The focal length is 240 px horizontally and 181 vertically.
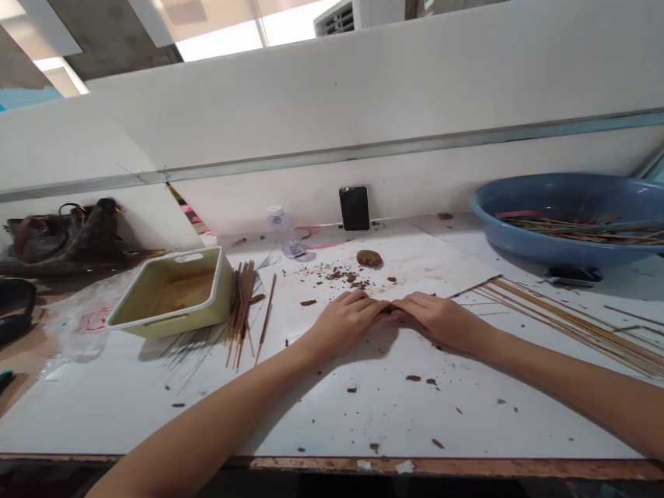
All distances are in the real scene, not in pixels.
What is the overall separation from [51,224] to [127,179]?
1.392ft

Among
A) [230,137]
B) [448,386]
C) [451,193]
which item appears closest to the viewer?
[448,386]

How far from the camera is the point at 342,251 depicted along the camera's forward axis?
25.64 inches

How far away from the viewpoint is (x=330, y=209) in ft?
2.44

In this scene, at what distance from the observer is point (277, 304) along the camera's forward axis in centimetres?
50.3

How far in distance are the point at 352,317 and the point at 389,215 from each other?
53.3 centimetres

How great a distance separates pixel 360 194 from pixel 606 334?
583mm

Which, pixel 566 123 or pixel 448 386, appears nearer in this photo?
pixel 448 386

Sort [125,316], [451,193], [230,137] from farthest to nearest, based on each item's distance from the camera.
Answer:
[451,193], [230,137], [125,316]

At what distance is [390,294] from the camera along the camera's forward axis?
0.48 metres

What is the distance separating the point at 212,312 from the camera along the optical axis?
1.666ft

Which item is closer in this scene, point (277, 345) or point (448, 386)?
point (448, 386)

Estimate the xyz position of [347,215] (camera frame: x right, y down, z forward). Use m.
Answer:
(0.047, -0.130, 0.715)

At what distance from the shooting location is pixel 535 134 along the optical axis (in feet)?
1.76

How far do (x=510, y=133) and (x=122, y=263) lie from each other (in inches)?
45.56

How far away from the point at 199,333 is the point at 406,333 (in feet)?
1.32

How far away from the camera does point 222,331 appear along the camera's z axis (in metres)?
0.46

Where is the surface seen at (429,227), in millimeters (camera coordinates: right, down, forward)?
(280, -83, 702)

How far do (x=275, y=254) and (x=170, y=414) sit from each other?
1.576ft

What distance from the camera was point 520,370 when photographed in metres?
0.30

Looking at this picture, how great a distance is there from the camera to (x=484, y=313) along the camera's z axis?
423 mm

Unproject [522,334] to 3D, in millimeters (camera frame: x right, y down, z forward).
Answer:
(309, 183, 381)

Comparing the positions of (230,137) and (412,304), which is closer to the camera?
(412,304)
